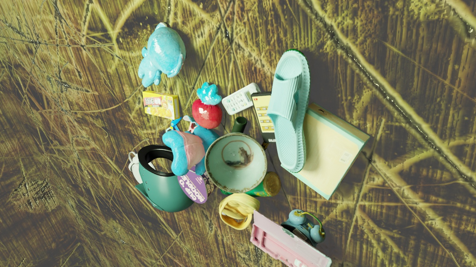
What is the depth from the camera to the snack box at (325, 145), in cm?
77.3
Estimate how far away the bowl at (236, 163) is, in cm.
89.5
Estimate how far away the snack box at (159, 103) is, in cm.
109.8
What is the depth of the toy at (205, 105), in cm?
94.1
